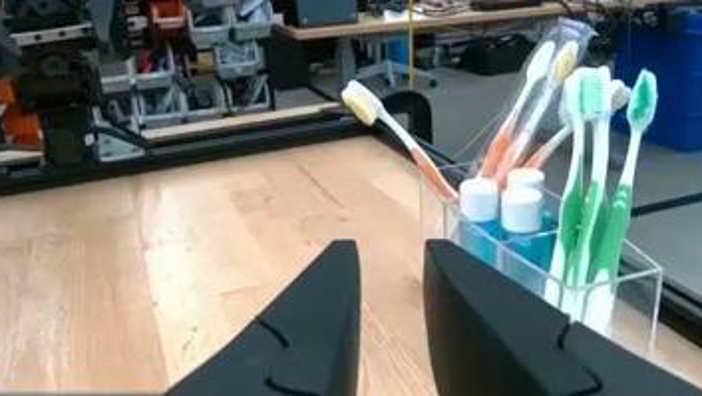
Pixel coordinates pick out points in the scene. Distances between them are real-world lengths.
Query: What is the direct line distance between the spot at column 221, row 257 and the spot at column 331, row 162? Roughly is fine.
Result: About 24 centimetres.
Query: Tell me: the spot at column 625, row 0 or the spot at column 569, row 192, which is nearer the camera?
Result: I'd say the spot at column 569, row 192.
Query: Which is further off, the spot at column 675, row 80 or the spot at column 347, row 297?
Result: The spot at column 675, row 80, it's more distant.
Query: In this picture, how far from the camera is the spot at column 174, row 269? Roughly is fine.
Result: Its depth is about 52 centimetres.
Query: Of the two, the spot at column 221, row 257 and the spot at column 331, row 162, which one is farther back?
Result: I think the spot at column 331, row 162.
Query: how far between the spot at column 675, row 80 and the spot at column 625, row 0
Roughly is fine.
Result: Somewhere around 52 centimetres.
